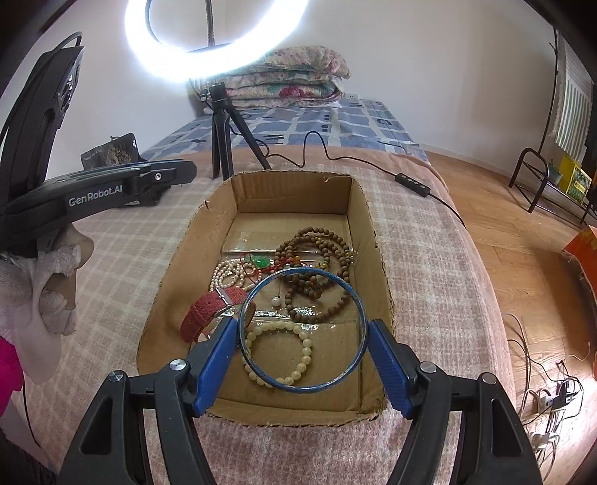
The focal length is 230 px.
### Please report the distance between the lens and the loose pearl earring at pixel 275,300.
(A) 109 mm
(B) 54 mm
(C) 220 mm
C

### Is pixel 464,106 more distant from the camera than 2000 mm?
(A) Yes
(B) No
B

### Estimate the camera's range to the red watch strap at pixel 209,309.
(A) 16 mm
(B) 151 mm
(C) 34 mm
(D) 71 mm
B

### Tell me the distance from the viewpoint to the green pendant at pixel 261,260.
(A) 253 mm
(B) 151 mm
A

